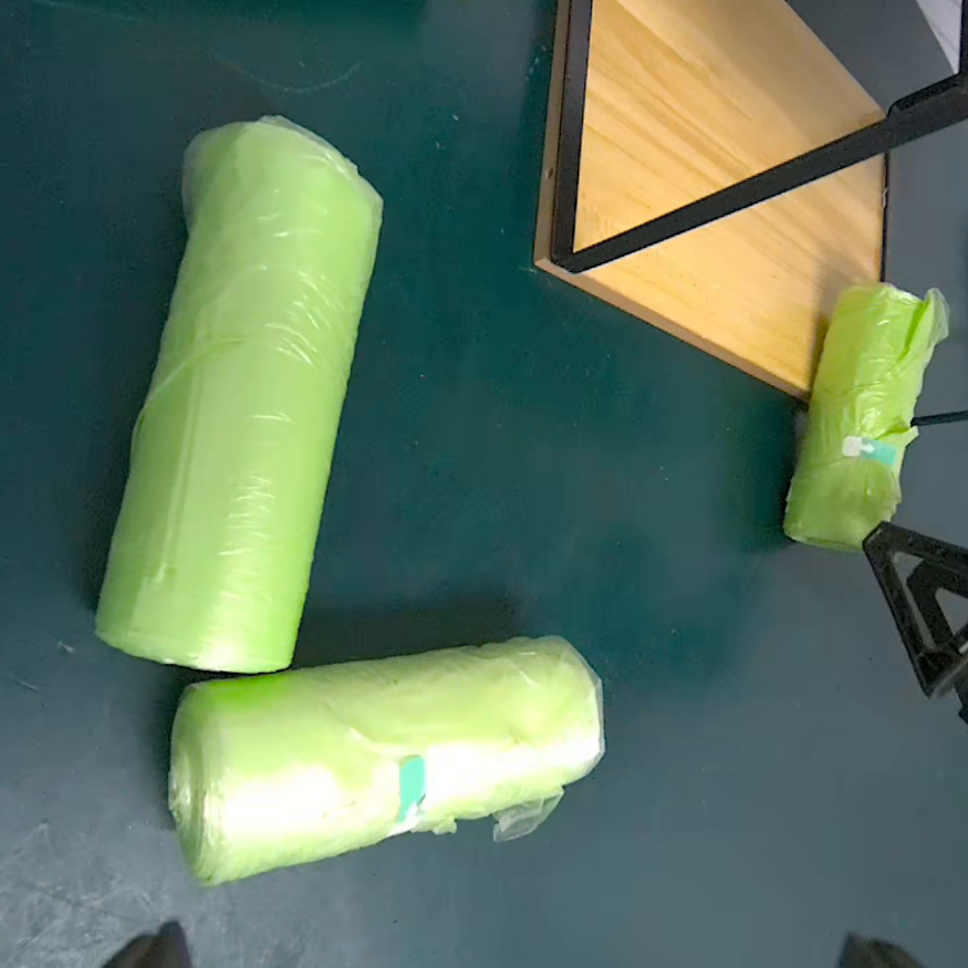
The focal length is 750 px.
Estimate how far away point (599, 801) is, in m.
0.334
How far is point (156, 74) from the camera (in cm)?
22.1
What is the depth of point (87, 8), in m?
0.209
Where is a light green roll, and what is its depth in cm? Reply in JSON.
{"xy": [340, 757], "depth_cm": 20.9}
